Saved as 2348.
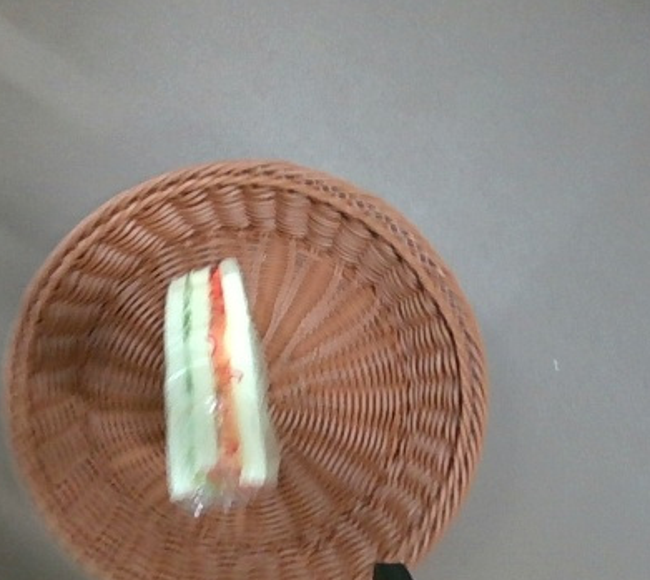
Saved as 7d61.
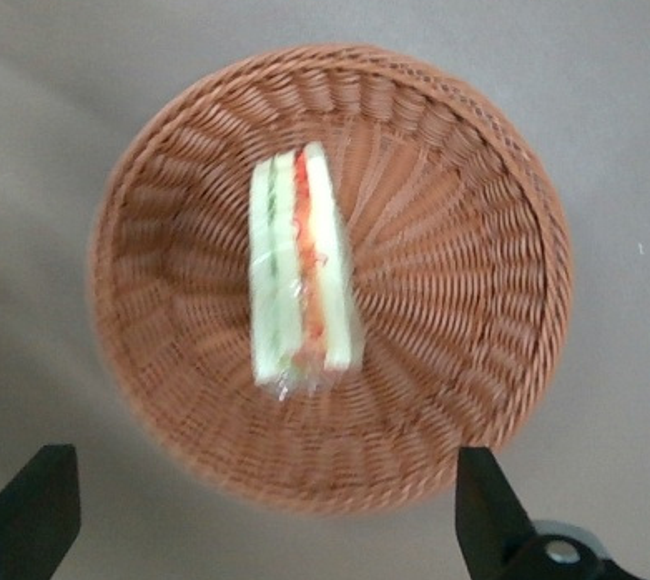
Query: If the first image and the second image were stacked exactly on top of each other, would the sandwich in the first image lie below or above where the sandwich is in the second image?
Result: Below.
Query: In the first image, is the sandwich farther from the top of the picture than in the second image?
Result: Yes.
